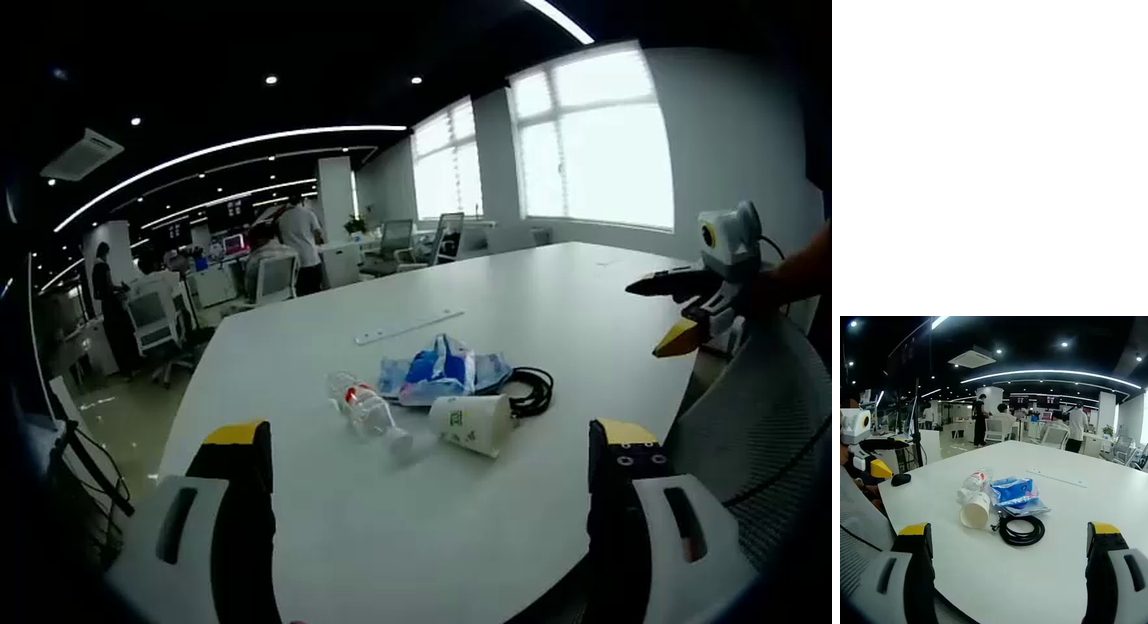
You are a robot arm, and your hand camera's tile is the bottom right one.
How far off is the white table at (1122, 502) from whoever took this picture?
33.5 cm
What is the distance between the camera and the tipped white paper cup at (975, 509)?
28.8 cm
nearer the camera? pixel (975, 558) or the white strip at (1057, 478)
pixel (975, 558)
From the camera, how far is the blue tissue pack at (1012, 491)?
37.6 cm
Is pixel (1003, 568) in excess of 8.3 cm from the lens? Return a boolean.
true
